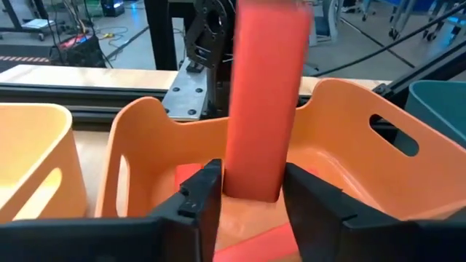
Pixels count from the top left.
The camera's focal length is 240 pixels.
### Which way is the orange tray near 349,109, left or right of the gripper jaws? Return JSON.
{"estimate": "right"}

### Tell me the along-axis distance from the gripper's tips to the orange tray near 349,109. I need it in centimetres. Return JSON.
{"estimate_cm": 11.0}

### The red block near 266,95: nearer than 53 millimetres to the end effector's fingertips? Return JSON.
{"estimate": true}

